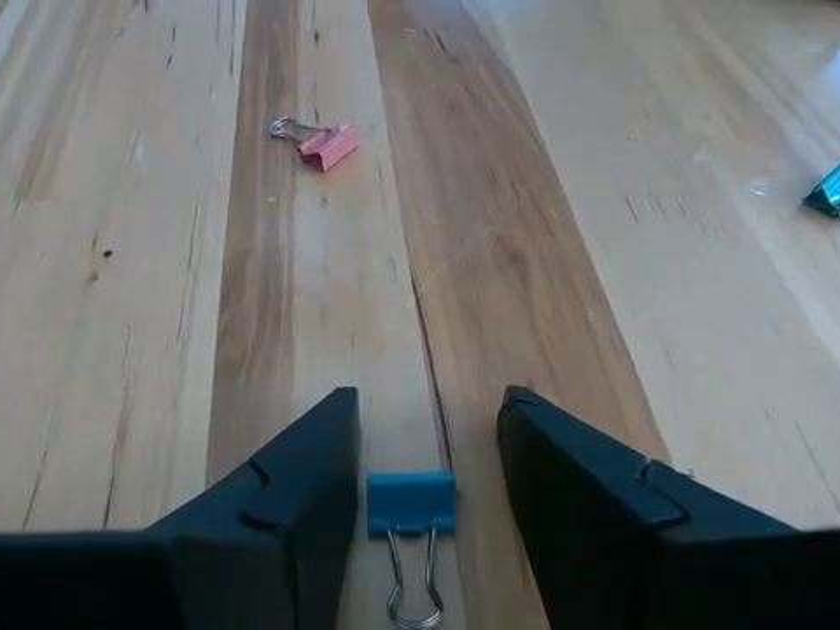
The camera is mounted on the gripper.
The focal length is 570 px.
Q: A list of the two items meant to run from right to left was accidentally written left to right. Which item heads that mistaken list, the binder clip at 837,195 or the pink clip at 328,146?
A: The pink clip.
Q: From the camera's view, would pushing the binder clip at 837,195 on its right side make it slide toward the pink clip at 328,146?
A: Yes.
